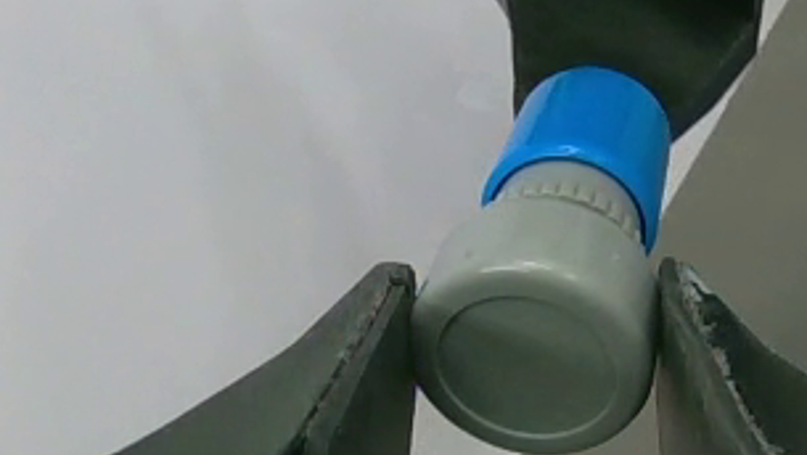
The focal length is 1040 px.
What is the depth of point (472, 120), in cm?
57.9
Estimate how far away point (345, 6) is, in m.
0.52
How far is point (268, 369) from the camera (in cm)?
10.3
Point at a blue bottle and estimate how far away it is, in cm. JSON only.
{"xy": [580, 157], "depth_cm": 15.5}
